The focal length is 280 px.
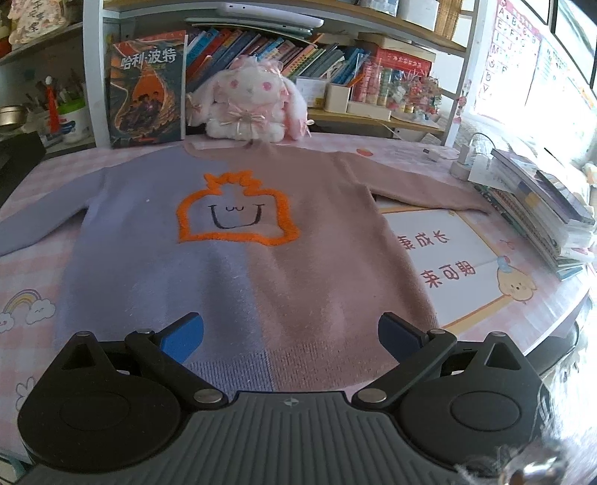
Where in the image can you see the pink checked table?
(22,269)

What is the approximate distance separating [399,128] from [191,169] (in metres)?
0.616

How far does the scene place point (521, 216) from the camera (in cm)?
41.3

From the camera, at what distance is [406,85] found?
0.625m

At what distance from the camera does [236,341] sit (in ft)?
0.668

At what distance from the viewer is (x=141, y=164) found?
1.310ft

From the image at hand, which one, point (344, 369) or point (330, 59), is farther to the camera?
point (330, 59)

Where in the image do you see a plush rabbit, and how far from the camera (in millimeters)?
(250, 101), 467 millimeters

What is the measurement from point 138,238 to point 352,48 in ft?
2.253

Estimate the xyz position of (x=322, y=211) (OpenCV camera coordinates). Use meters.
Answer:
(0.042, -0.048, 0.354)

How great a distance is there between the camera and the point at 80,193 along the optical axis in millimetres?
334

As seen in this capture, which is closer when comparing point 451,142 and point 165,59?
point 165,59

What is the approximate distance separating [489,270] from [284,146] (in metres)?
0.408

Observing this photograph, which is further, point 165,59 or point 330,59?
point 330,59

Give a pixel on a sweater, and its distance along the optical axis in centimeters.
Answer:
(239,261), 25.5 centimeters

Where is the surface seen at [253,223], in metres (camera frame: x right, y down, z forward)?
(-0.042, -0.030, 0.324)

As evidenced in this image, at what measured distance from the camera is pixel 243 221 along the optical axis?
0.327 metres

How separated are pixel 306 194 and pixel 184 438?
0.364 m

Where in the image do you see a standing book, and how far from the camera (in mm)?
[149, 86], 422 mm

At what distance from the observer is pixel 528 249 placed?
379mm

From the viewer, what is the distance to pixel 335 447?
0.041 m
